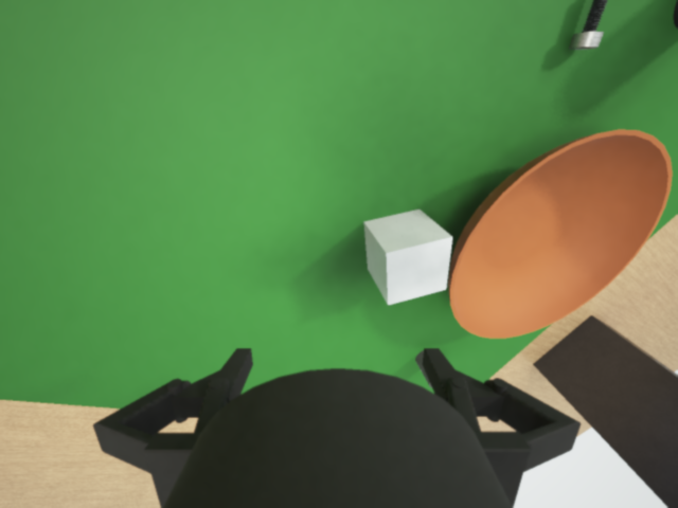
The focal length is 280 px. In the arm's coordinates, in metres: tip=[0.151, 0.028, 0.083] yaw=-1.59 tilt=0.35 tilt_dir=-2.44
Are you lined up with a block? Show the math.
Block: at (407, 255)
Going straight down, the gripper lands at: (305, 240)
Error right in the picture ≈ 0.061 m
Error up in the picture ≈ 0.006 m (as if seen from straight overhead; perspective puts the point's pixel below the landing spot)
Picture right, in the arm's axes = (cos(yaw), sin(yaw)) = (cos(-1.59), sin(-1.59)) = (-0.019, -1.000)
Picture up, in the arm's axes = (-sin(yaw), cos(yaw)) = (1.000, -0.019)
Move = error right × picture right + error up × picture up = 0.061 × (-0.019, -1.000) + 0.006 × (1.000, -0.019) = (0.005, -0.061) m
New position = tip + move = (0.151, 0.028) + (0.005, -0.061) = (0.156, -0.033) m
Length of the move = √(0.005² + (-0.061)²) = 0.061 m
Lined up (within 0.02 m)? 0.061 ≥ 0.02, so no
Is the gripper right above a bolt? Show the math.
Bolt: at (589, 29)
Going straight down, the gripper lands at: (305, 240)
Error right in the picture ≈ 0.183 m
Error up in the picture ≈ 0.132 m
Picture right, in the arm's axes = (cos(yaw), sin(yaw)) = (cos(-1.59), sin(-1.59)) = (-0.019, -1.000)
Picture up, in the arm's axes = (-sin(yaw), cos(yaw)) = (1.000, -0.019)
Move = error right × picture right + error up × picture up = 0.183 × (-0.019, -1.000) + 0.132 × (1.000, -0.019) = (0.129, -0.186) m
New position = tip + move = (0.151, 0.028) + (0.129, -0.186) = (0.280, -0.158) m
Length of the move = √(0.129² + (-0.186)²) = 0.226 m
Lined up (within 0.02 m)? 0.226 ≥ 0.02, so no
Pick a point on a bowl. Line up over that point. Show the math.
Bowl: at (557, 232)
Going straight down, the gripper lands at: (305, 240)
Error right in the picture ≈ 0.242 m
Error up in the picture ≈ -0.020 m (as if seen from straight overhead; perspective puts the point's pixel above the landing spot)
Picture right, in the arm's axes = (cos(yaw), sin(yaw)) = (cos(-1.59), sin(-1.59)) = (-0.019, -1.000)
Picture up, in the arm's axes = (-sin(yaw), cos(yaw)) = (1.000, -0.019)
Move = error right × picture right + error up × picture up = 0.242 × (-0.019, -1.000) + (-0.020) × (1.000, -0.019) = (-0.025, -0.242) m
New position = tip + move = (0.151, 0.028) + (-0.025, -0.242) = (0.126, -0.214) m
Length of the move = √((-0.025)² + (-0.242)²) = 0.243 m
Lined up before moving (within 0.02 m)? 0.243 ≥ 0.02, so no
